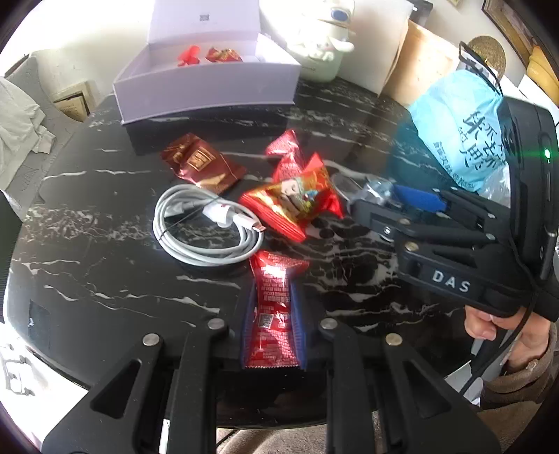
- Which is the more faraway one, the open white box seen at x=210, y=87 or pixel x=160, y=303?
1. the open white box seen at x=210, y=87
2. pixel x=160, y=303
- 1.
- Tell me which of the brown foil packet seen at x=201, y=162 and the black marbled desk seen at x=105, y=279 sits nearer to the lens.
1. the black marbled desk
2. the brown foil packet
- 1.
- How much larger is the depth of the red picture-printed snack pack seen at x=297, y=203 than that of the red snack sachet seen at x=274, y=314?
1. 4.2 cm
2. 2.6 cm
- 2.
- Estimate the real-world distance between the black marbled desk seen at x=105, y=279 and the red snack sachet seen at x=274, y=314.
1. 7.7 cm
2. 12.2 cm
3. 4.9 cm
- 2.
